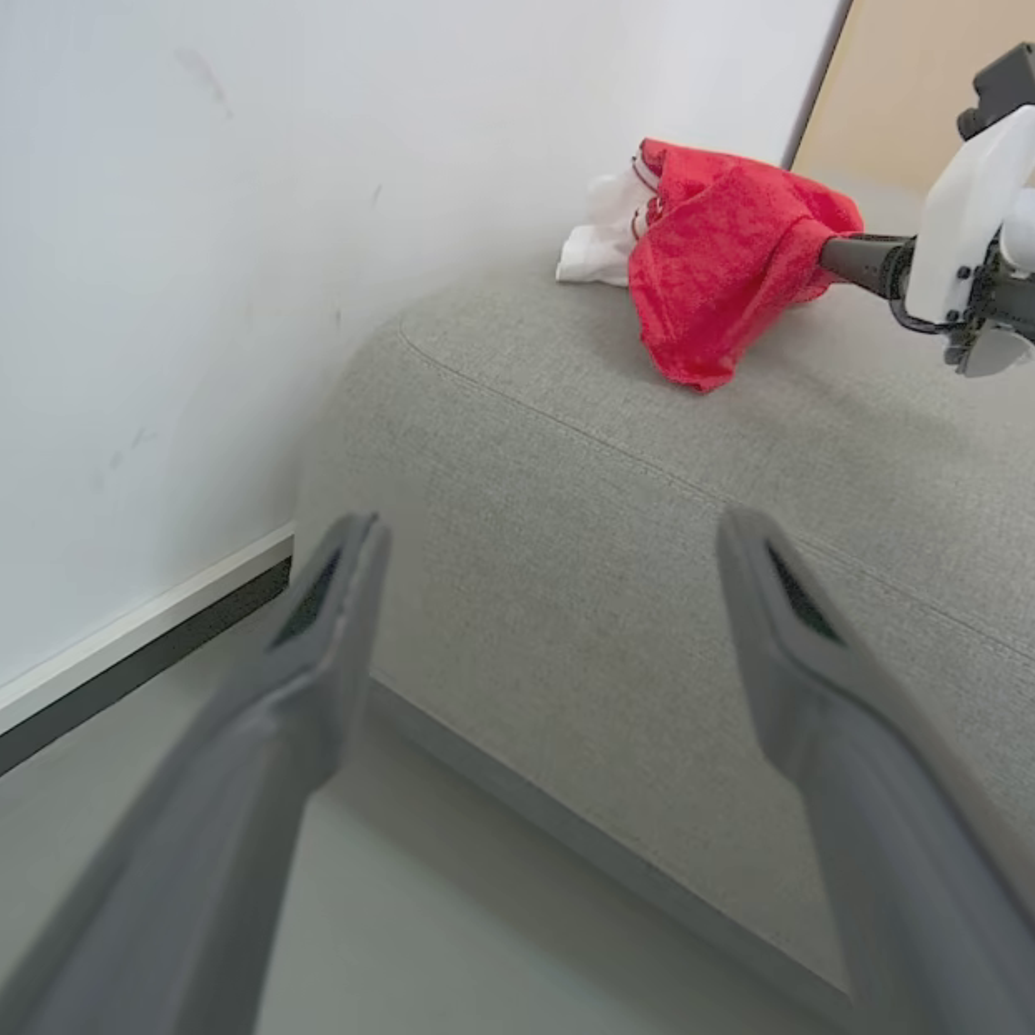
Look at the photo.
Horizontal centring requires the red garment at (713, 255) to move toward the left.
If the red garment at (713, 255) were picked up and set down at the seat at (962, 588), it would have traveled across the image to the right.
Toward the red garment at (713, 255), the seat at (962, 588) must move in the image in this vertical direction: up.
